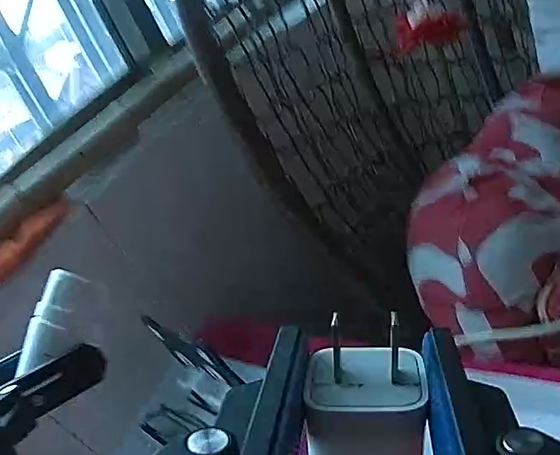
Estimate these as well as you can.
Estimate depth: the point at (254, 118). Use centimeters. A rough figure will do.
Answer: About 50 cm
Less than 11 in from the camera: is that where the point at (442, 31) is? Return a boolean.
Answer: False
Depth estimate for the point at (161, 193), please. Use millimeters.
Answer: About 619 mm
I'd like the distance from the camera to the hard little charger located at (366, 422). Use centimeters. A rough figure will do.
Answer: About 10 cm
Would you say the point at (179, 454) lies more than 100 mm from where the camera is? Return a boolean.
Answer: False
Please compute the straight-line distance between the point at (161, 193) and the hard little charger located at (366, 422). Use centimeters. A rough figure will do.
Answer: About 55 cm
